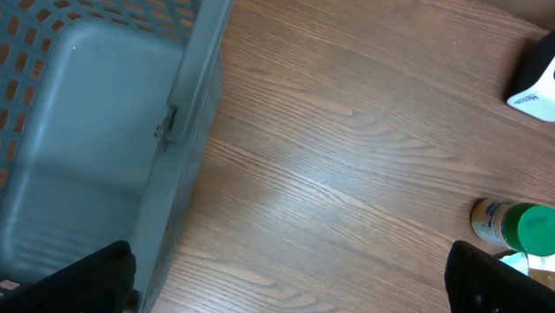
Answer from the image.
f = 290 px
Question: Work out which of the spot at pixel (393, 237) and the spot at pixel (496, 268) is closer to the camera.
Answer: spot at pixel (496, 268)

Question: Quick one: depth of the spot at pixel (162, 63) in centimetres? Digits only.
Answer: 41.1

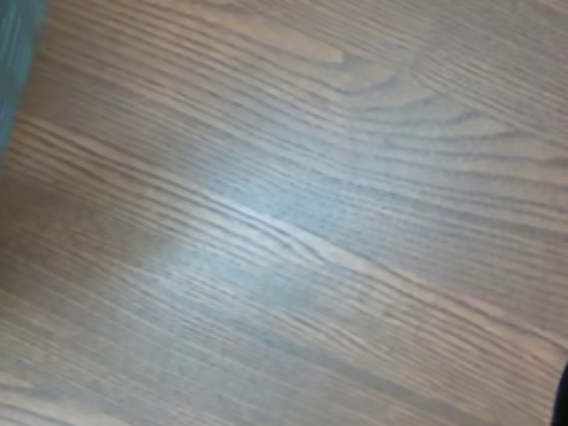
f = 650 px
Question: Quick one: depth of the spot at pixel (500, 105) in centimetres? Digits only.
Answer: 47.8

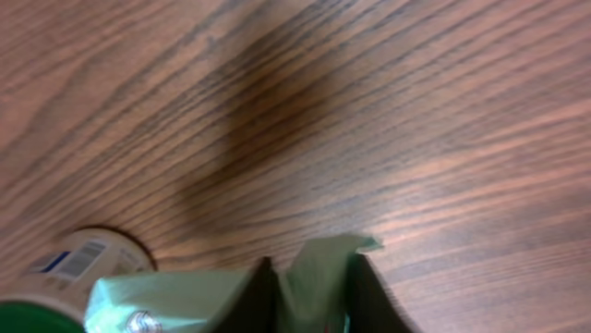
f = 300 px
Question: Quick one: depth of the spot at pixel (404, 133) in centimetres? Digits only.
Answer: 16.8

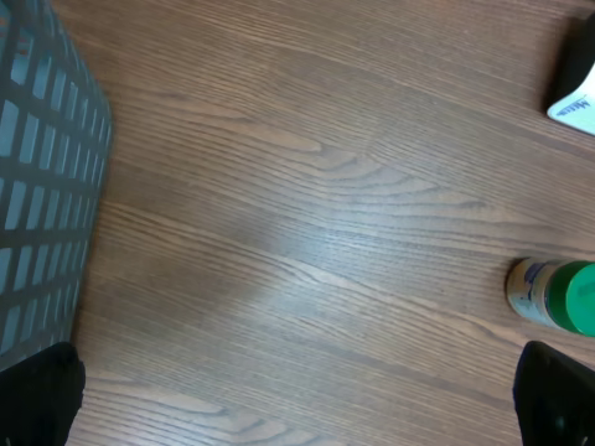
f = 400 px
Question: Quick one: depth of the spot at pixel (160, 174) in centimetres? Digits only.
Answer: 39.6

